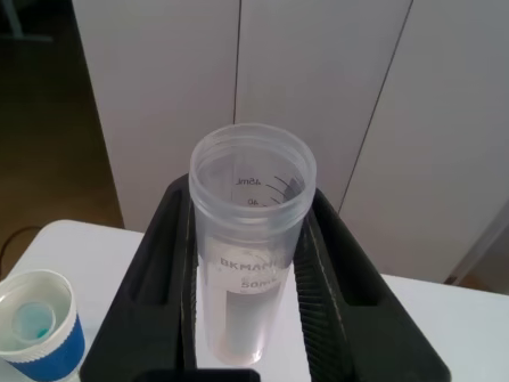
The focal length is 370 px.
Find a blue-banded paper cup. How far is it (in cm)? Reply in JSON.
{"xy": [26, 325], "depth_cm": 29.0}
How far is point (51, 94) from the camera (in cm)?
229.9
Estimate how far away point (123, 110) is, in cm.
105.9
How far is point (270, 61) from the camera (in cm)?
96.5
